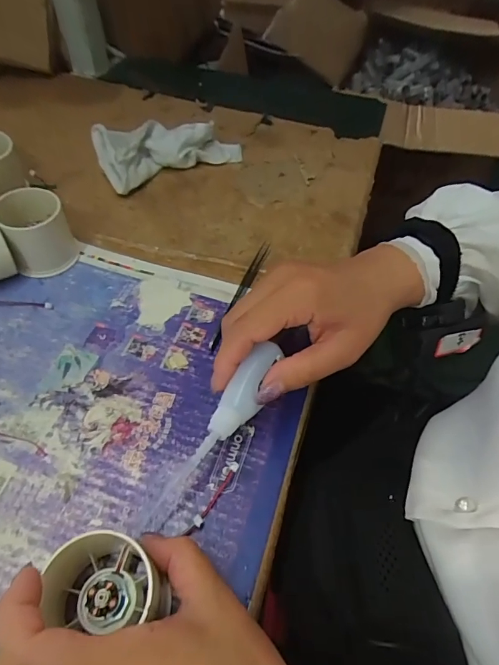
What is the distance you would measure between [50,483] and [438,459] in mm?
229

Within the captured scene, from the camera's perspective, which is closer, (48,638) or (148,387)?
(48,638)

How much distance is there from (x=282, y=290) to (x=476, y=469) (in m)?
0.139

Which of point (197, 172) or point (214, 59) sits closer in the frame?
point (197, 172)

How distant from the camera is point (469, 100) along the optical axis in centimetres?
148.2

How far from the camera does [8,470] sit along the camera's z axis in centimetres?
24.9

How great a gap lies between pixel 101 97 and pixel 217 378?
0.493 metres

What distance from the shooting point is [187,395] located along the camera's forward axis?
0.956ft

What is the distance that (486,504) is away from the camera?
201 mm

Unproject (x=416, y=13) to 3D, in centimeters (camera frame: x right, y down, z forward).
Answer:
(74.9, -143.7, 192.9)

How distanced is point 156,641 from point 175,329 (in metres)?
0.207

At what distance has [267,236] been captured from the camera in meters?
0.398

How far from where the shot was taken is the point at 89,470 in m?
0.253

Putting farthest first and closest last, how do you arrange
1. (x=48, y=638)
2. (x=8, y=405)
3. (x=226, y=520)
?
(x=8, y=405) > (x=226, y=520) > (x=48, y=638)

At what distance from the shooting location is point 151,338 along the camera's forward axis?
0.319m

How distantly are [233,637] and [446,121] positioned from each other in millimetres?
1274

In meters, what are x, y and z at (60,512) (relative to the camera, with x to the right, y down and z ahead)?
(-0.111, 0.105, 0.239)

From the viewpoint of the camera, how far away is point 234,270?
36.7 centimetres

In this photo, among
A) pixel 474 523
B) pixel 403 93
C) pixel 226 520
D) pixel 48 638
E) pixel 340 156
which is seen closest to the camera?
pixel 48 638

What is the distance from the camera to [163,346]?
315 millimetres

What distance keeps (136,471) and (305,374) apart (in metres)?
0.120

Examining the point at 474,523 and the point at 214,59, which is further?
the point at 214,59

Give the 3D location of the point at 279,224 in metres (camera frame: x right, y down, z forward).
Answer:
(0.029, -0.106, 0.411)
